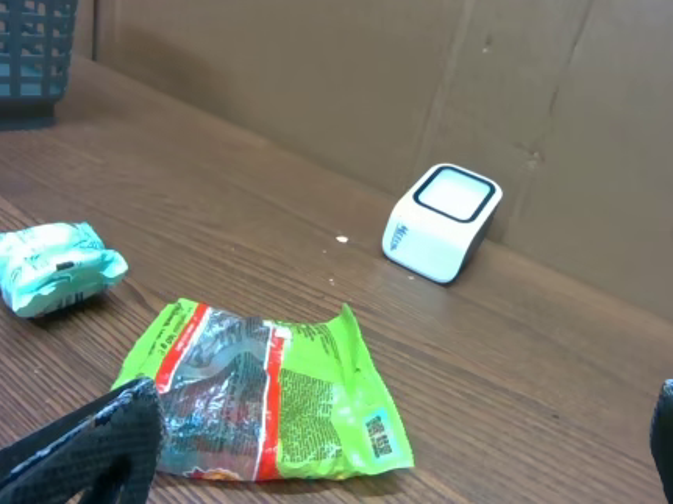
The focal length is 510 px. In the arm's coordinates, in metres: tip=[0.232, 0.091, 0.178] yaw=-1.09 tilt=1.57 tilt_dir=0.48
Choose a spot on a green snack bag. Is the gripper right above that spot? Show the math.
Green snack bag: pixel (275, 400)
Where the gripper would land: below the image
Error right in the image ≈ -0.035 m
Error up in the image ≈ 0.149 m
Image right, in the arm's axes = (cos(yaw), sin(yaw)) = (cos(-1.09), sin(-1.09)) = (0.462, -0.887)
Image up, in the arm's axes = (-sin(yaw), cos(yaw)) = (0.887, 0.462)
Move = error right × image right + error up × image up = -0.035 × (0.462, -0.887) + 0.149 × (0.887, 0.462) = (0.116, 0.100) m
Target = tip + move = (0.232, 0.091) + (0.116, 0.100) = (0.348, 0.191) m
Length of the move = √(0.116² + 0.100²) = 0.153 m
Lined up (within 0.02 m)? 0.153 ≥ 0.02, so no
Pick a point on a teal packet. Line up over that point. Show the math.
Teal packet: pixel (53, 262)
Where the gripper would land: below the image
Error right in the image ≈ -0.198 m
Error up in the image ≈ 0.211 m
Image right, in the arm's axes = (cos(yaw), sin(yaw)) = (cos(-1.09), sin(-1.09)) = (0.462, -0.887)
Image up, in the arm's axes = (-sin(yaw), cos(yaw)) = (0.887, 0.462)
Move = error right × image right + error up × image up = -0.198 × (0.462, -0.887) + 0.211 × (0.887, 0.462) = (0.096, 0.273) m
Target = tip + move = (0.232, 0.091) + (0.096, 0.273) = (0.328, 0.364) m
Length of the move = √(0.096² + 0.273²) = 0.289 m
Already lined up (within 0.02 m)? 0.289 ≥ 0.02, so no
